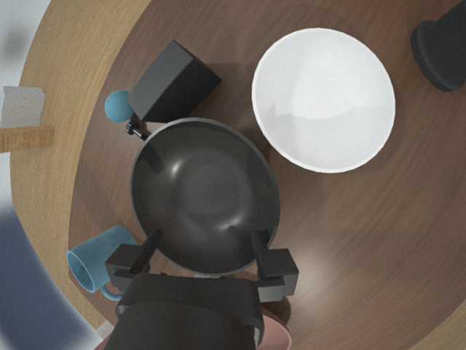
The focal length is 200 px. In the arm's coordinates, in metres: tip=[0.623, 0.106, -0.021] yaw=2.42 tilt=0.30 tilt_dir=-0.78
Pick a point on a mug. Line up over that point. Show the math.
Mug: at (96, 258)
Going straight down, the gripper lands at: (224, 215)
Error right in the image ≈ -0.157 m
Error up in the image ≈ -0.061 m
Image right, in the arm's axes = (cos(yaw), sin(yaw)) = (cos(2.42), sin(2.42)) = (-0.751, 0.661)
Image up, in the arm's axes = (-sin(yaw), cos(yaw)) = (-0.661, -0.751)
Move = error right × image right + error up × image up = -0.157 × (-0.751, 0.661) + (-0.061) × (-0.661, -0.751) = (0.158, -0.058) m
New position = tip + move = (0.623, 0.106) + (0.158, -0.058) = (0.781, 0.048) m
Distance to move = √(0.158² + (-0.058)²) = 0.168 m
Lined up before the move (within 0.02 m)? 0.168 ≥ 0.02, so no
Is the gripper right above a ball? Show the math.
Ball: at (118, 106)
Going straight down, the gripper lands at: (224, 215)
Error right in the image ≈ -0.122 m
Error up in the image ≈ 0.130 m
Image right, in the arm's axes = (cos(yaw), sin(yaw)) = (cos(2.42), sin(2.42)) = (-0.751, 0.661)
Image up, in the arm's axes = (-sin(yaw), cos(yaw)) = (-0.661, -0.751)
Move = error right × image right + error up × image up = -0.122 × (-0.751, 0.661) + 0.130 × (-0.661, -0.751) = (0.006, -0.178) m
New position = tip + move = (0.623, 0.106) + (0.006, -0.178) = (0.629, -0.072) m
Distance to move = √(0.006² + (-0.178)²) = 0.178 m
Lined up (within 0.02 m)? 0.178 ≥ 0.02, so no
